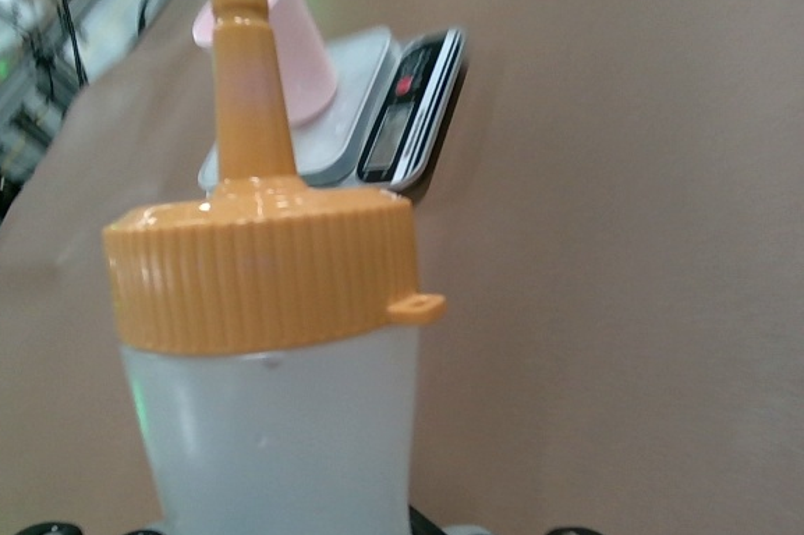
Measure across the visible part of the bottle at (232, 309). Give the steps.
Physical size ~ 5.2 cm
Endpoints: (119, 330), (416, 277)
Size in pixels = sqrt((416 - 119)**2 + (330 - 277)**2) = 302 px
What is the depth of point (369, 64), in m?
0.40
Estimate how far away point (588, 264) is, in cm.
26.9
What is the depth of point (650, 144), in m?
0.29
